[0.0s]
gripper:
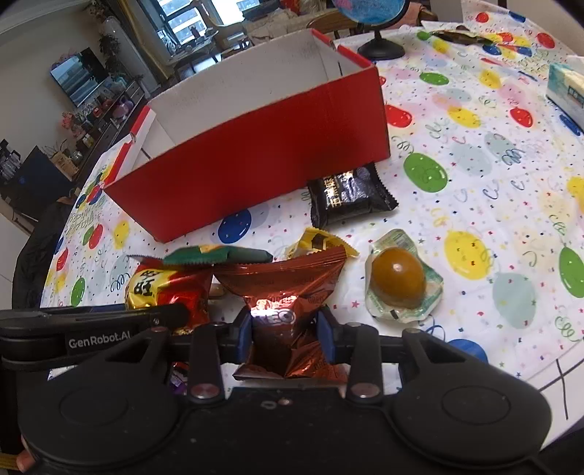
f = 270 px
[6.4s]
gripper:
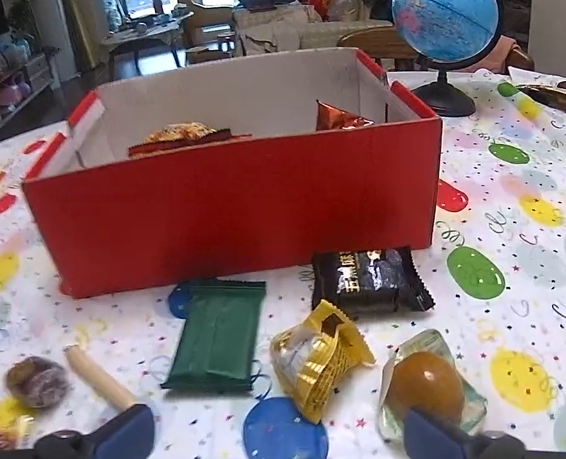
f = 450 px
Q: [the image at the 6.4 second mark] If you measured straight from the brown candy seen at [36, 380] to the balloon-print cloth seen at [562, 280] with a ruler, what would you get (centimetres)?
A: 35.8 cm
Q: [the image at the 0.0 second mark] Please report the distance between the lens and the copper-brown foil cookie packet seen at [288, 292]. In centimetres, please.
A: 13.5 cm
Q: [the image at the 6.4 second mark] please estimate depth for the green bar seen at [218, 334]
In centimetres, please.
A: 26.1 cm
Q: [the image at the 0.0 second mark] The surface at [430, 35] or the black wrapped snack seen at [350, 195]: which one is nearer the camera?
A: the black wrapped snack seen at [350, 195]
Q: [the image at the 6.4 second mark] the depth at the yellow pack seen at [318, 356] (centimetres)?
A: 21.2 cm
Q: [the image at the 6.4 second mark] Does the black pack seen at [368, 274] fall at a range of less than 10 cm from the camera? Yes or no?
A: no
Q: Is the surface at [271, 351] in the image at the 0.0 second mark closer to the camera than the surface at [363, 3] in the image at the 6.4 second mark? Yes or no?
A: yes
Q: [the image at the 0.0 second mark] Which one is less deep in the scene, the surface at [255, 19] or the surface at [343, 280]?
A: the surface at [343, 280]
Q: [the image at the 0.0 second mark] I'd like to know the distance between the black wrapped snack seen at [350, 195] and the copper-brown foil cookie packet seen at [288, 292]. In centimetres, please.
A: 11.6 cm
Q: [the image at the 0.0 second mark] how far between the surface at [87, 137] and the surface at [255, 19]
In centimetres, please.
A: 215.1 cm
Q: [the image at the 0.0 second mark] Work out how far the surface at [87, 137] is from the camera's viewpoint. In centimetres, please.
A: 221.9 cm
